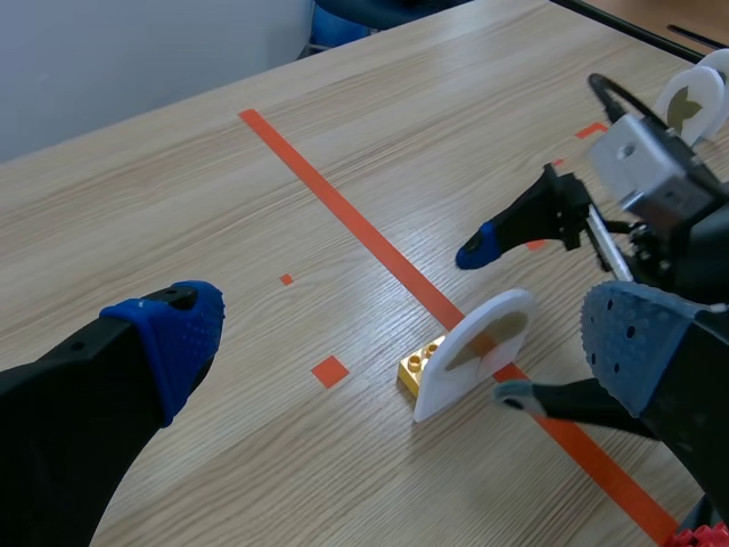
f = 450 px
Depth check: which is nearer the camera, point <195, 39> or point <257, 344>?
point <257, 344>
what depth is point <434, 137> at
~469mm
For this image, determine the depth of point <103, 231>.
~389mm
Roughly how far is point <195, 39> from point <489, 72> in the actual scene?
~875mm
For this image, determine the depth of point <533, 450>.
~289mm
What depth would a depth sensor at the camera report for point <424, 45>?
~575mm
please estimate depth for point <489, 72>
~541mm
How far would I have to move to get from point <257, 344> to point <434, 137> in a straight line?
~285mm
